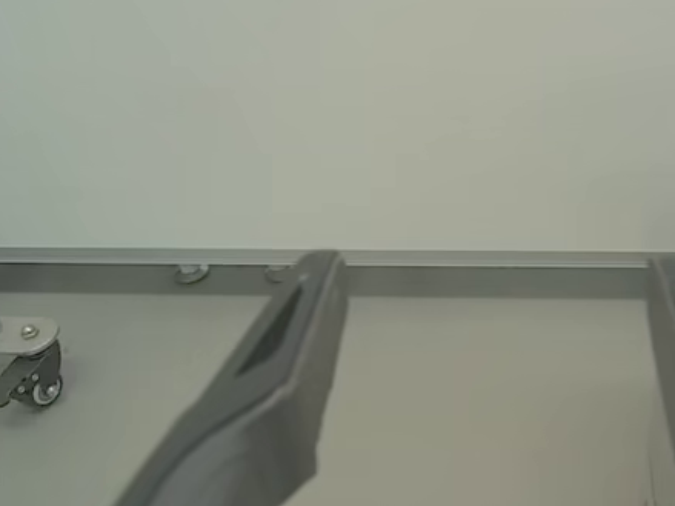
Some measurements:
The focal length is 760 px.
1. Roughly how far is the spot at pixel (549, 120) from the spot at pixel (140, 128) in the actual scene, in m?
0.378 metres
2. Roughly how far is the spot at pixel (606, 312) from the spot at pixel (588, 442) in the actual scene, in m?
0.169 metres
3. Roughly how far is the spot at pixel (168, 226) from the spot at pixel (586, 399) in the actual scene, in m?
0.448 metres
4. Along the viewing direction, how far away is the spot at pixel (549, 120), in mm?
643 millimetres
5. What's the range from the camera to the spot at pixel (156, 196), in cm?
78.3 centimetres
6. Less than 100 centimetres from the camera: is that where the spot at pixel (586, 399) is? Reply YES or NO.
YES
